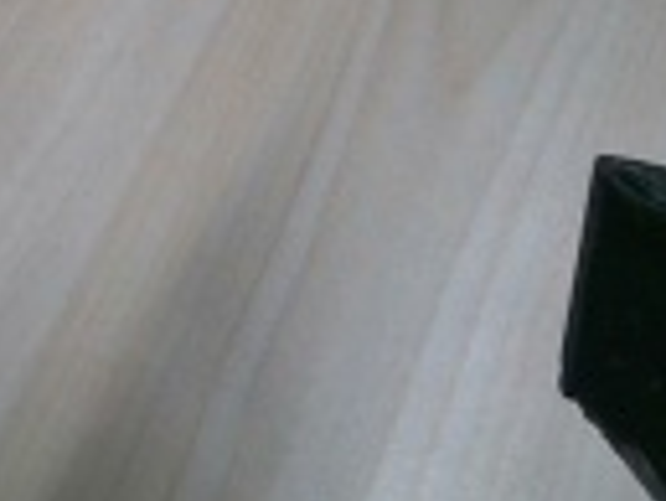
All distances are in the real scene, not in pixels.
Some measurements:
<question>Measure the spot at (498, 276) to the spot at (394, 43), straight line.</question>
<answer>39mm</answer>
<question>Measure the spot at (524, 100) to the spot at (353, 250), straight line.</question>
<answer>41mm</answer>
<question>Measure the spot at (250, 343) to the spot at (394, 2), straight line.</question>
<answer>64mm</answer>
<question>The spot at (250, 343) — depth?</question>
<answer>155mm</answer>
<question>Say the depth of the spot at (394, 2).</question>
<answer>184mm</answer>
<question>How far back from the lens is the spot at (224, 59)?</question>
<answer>169mm</answer>
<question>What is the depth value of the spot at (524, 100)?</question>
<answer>186mm</answer>
